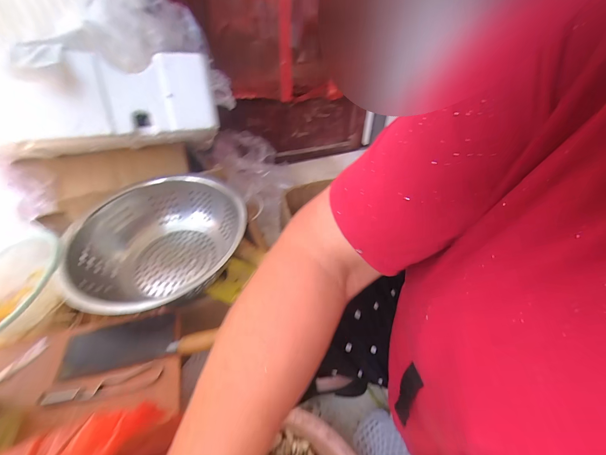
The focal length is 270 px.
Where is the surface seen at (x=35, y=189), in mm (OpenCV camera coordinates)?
(-624, -88, 626)

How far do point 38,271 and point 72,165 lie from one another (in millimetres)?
273

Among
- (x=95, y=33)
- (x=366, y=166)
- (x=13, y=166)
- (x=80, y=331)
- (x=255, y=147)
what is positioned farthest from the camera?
(x=255, y=147)

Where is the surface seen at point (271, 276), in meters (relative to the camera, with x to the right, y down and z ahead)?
(-0.023, 0.036, 0.196)

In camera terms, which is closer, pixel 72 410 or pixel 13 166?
pixel 72 410

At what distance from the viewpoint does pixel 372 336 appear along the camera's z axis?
1.182 feet

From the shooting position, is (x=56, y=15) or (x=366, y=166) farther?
(x=56, y=15)

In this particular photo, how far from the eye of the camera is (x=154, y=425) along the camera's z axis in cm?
30.5

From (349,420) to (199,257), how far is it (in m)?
0.530

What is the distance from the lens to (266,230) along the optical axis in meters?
1.099

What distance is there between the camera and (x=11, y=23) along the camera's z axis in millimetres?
735

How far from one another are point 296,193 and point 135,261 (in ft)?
1.697

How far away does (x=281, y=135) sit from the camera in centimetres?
140.8

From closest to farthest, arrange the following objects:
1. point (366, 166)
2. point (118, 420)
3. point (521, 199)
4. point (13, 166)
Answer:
1. point (521, 199)
2. point (366, 166)
3. point (118, 420)
4. point (13, 166)

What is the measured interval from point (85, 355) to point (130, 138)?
446 mm

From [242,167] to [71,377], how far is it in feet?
2.413

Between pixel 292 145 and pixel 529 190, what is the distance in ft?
4.629

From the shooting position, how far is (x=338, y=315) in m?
0.217

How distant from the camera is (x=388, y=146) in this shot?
0.182 metres

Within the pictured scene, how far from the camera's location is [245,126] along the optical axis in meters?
1.298

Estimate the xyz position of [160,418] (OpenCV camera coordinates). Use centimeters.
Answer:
(-16.7, 22.3, 31.4)

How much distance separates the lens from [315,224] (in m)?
0.204
